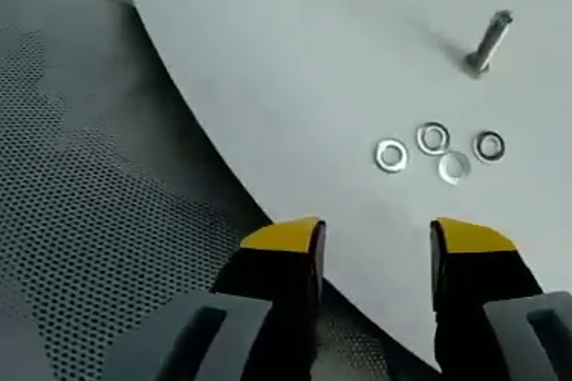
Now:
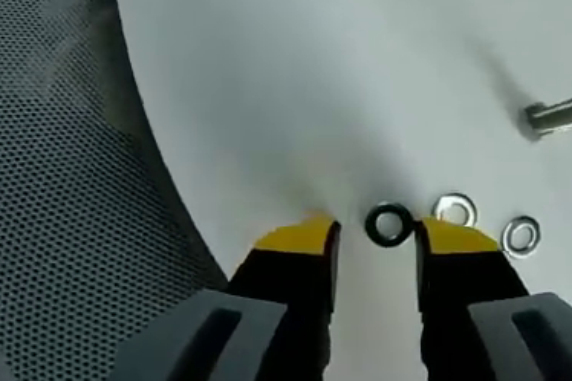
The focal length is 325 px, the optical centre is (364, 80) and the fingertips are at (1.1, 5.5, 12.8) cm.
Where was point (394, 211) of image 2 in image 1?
[391, 143]
